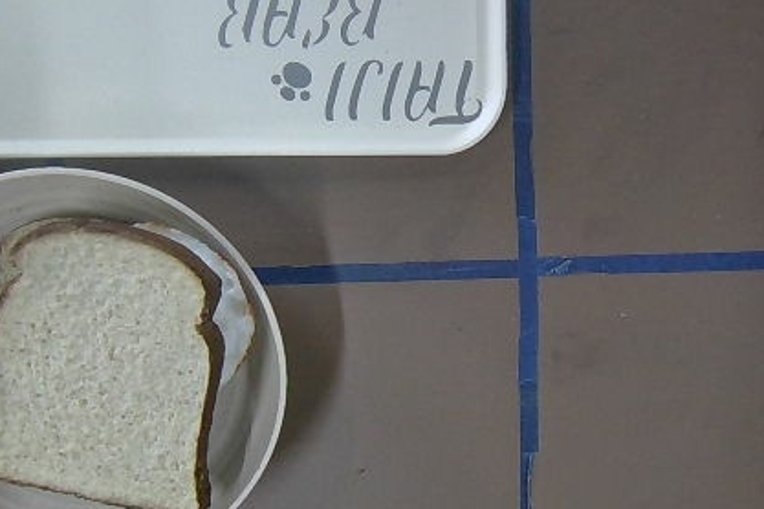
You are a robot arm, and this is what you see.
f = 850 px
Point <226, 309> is 3.2 centimetres above the table.
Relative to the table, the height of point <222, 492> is 2.3 centimetres.
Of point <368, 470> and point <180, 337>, point <180, 337> is higher.
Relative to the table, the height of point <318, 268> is 0.0 centimetres.
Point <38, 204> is 3.4 centimetres above the table.
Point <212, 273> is 3.8 centimetres above the table.
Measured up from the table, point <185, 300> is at 5.1 centimetres.
